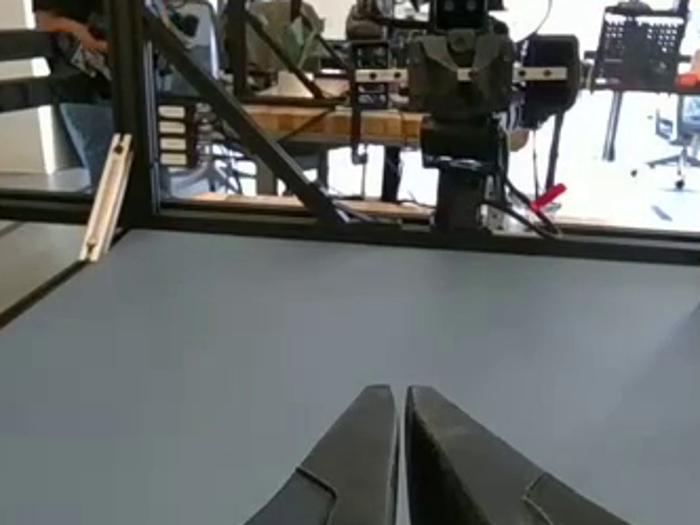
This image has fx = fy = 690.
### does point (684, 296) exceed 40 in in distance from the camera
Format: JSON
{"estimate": false}

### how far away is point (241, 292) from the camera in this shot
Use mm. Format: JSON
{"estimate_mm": 642}

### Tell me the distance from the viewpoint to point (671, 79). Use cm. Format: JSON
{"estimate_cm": 461.1}

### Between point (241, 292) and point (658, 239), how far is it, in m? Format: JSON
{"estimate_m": 0.493}

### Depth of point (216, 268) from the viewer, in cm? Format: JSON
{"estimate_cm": 70.7}

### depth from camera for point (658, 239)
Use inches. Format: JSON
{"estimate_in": 31.8}

